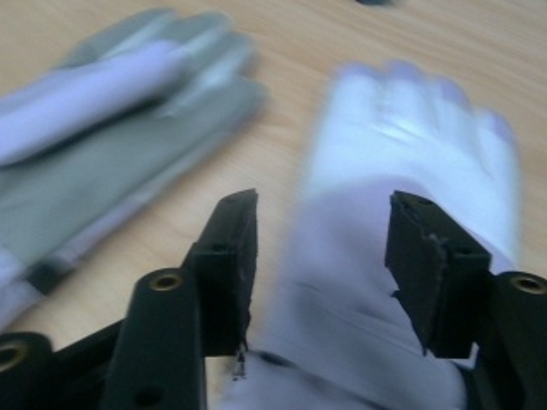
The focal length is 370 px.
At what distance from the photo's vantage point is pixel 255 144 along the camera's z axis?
22.3 cm

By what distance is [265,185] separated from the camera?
0.209 metres

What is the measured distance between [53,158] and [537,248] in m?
0.252

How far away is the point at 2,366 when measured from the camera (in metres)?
0.055

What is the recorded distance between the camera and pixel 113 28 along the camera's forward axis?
23.5 cm

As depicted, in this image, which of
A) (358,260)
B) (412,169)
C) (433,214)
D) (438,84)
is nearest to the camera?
(433,214)

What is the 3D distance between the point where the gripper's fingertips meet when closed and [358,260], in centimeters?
3.8

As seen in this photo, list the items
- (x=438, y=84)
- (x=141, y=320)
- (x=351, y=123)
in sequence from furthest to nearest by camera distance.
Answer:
(x=438, y=84) → (x=351, y=123) → (x=141, y=320)

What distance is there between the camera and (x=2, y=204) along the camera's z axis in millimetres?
171

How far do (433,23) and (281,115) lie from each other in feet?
0.507

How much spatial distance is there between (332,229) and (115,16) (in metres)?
0.243

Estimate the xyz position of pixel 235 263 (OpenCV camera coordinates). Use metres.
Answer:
(-0.008, 0.012, 0.075)

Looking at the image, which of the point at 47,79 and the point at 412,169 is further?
the point at 47,79

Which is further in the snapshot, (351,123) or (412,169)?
(351,123)

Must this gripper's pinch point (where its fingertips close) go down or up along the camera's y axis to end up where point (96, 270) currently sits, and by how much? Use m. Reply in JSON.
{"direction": "down", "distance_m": 0.024}

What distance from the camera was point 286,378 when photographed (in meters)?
0.123

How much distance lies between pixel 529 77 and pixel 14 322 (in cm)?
34.2

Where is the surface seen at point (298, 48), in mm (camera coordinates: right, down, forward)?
(18, -112, 265)

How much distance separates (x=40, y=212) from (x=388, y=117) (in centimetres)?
17.1

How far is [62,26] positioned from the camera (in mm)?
272

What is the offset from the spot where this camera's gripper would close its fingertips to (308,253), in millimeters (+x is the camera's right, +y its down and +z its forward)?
(2, 11, 39)

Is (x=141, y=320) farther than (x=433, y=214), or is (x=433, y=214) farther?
(x=433, y=214)

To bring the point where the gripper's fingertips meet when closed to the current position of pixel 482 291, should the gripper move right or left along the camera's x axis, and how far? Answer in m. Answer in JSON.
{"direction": "right", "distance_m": 0.028}

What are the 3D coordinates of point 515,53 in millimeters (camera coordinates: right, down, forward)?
(180, -112, 267)

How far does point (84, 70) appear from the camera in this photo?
18.4cm

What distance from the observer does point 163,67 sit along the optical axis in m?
0.188

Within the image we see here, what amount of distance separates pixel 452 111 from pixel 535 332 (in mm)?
169
